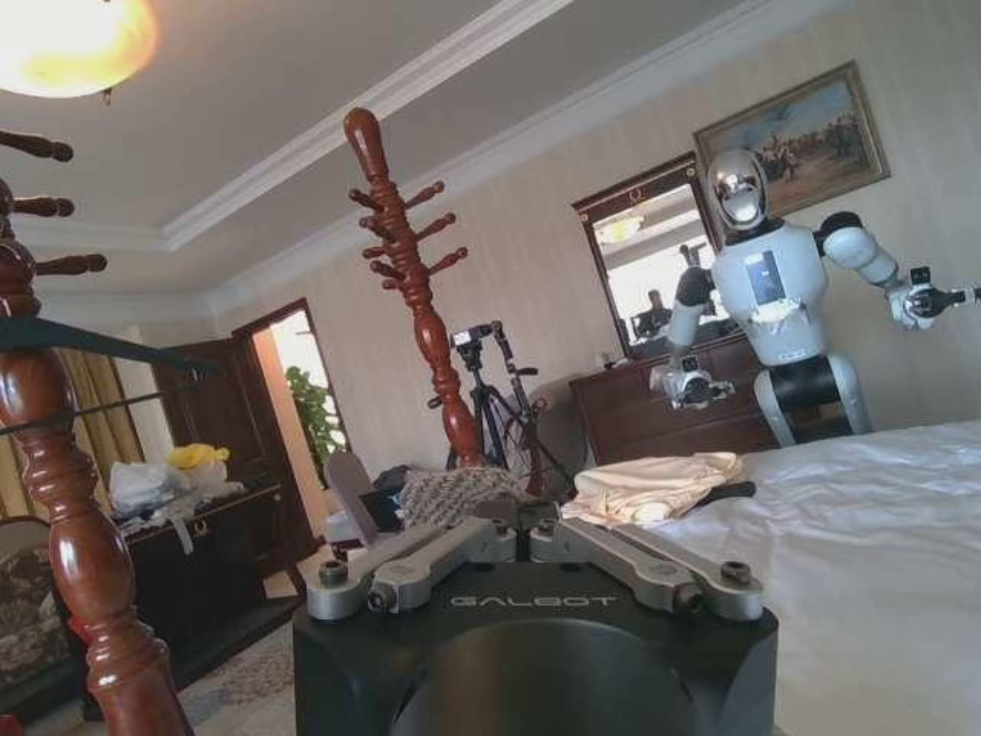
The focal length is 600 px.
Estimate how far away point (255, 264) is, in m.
4.926
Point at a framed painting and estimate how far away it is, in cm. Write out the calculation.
Pixel: (813, 137)
Opposite edges: (772, 98), (811, 204)
Size in pixels = √((811 − 772)² + (204 − 98)²) = 113 px
Physical size ≈ 59.6 cm
Distance = focal length × physical size / size in pixels = 600 × 59.6 / 113 = 316.5 cm
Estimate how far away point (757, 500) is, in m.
1.282
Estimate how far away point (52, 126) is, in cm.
253.3
